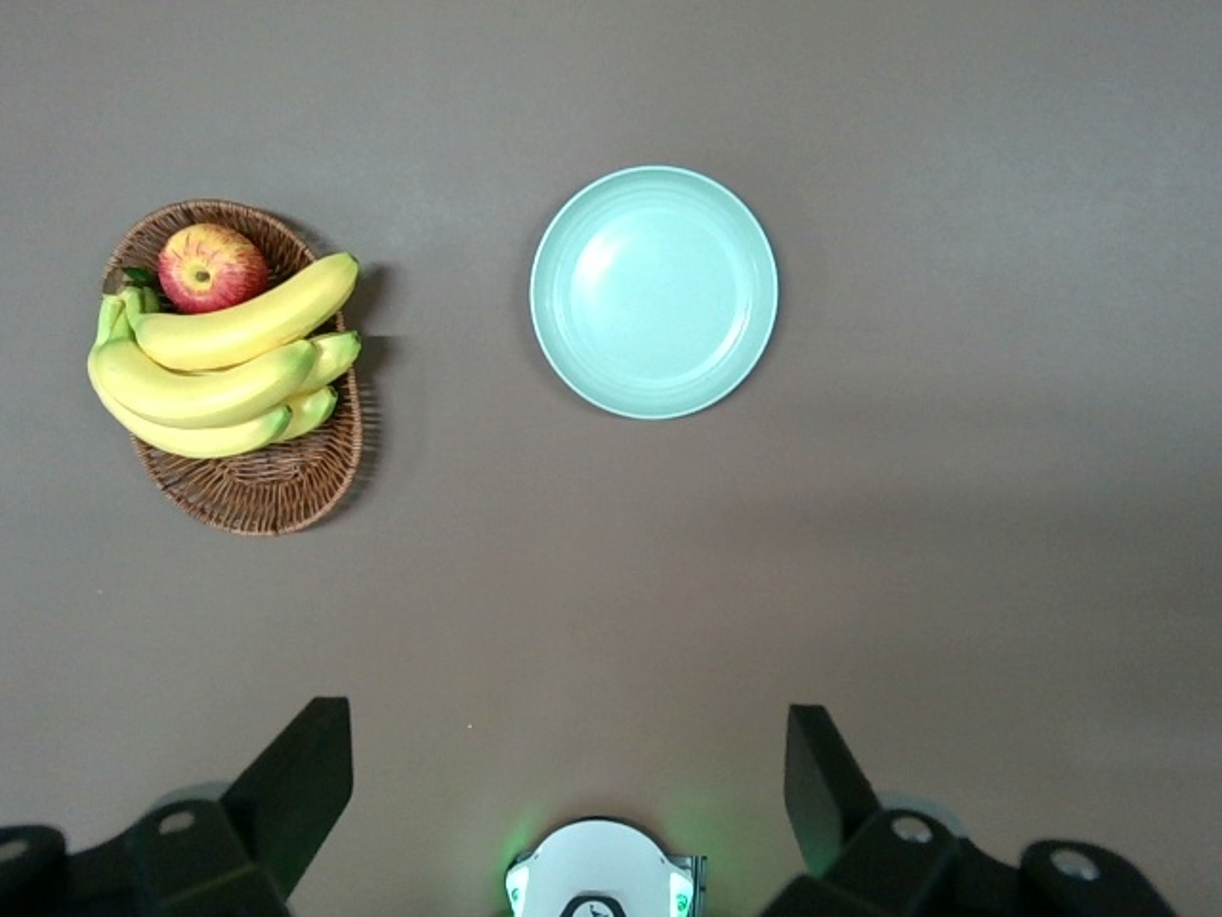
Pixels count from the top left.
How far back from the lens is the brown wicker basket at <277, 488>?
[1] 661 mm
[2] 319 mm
[1]
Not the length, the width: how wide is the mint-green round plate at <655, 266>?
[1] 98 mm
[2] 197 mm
[2]
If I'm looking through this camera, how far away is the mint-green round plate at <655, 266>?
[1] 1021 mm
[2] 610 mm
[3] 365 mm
[2]
